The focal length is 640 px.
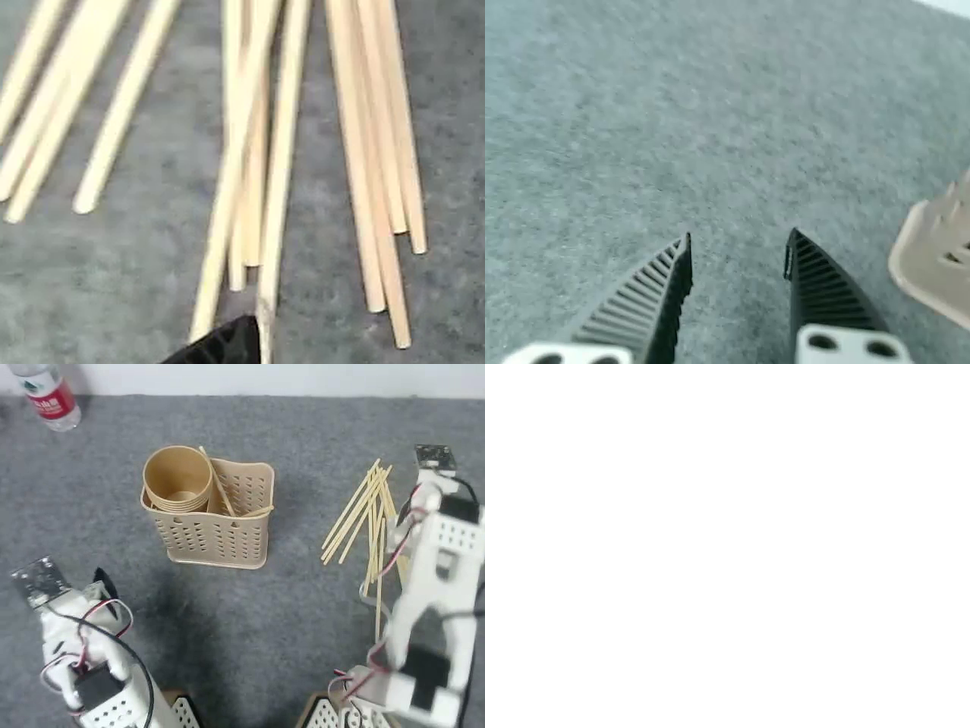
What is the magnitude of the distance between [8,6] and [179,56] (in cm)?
5.0

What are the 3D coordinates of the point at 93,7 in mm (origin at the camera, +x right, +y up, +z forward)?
(-42, 50, 193)

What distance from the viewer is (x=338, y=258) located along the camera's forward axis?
0.676 ft

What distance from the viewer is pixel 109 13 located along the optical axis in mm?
193

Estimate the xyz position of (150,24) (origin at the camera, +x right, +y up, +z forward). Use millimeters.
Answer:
(-26, 45, 194)

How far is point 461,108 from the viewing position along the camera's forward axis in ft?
0.646

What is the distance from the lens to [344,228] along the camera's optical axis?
20.4 cm

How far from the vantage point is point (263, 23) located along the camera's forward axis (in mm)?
189

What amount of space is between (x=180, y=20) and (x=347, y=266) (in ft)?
0.302

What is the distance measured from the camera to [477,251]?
8.02 inches

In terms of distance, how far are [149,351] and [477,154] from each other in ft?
0.409

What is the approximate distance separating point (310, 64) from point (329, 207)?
4.5 centimetres

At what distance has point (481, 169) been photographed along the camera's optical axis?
0.655 ft

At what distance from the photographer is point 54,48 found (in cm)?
19.8

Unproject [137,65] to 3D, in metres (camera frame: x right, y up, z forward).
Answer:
(-0.031, 0.034, 0.196)

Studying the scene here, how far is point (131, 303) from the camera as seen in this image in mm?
212

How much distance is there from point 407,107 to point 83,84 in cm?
9.8

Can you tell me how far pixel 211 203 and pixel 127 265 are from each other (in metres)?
0.035
